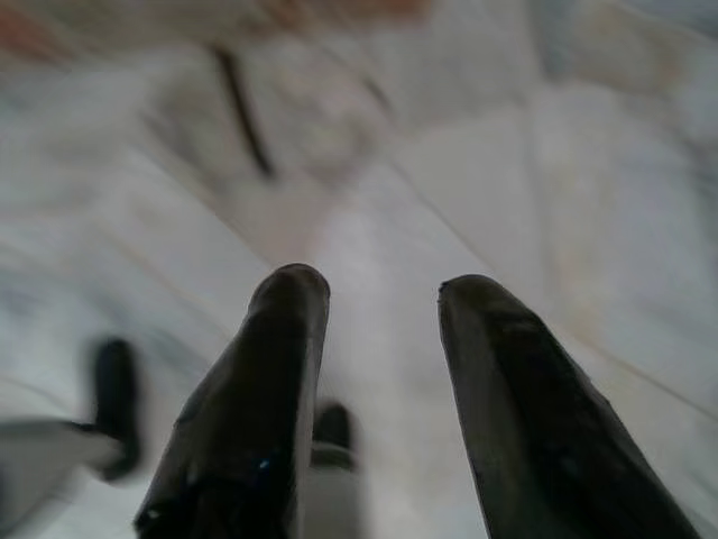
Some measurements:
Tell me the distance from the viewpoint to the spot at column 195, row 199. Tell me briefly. The distance between the lens and the spot at column 195, row 199 is 0.679 meters.
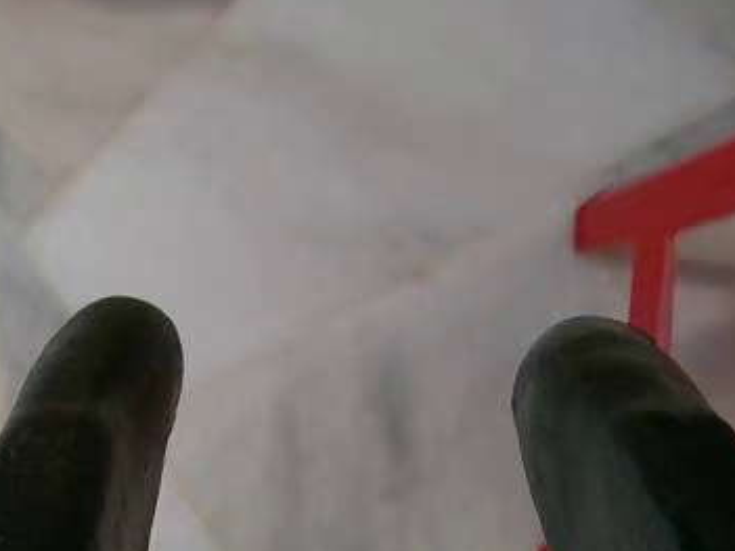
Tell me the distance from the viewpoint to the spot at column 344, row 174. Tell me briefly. The distance between the lens and the spot at column 344, row 174 is 0.702 meters.
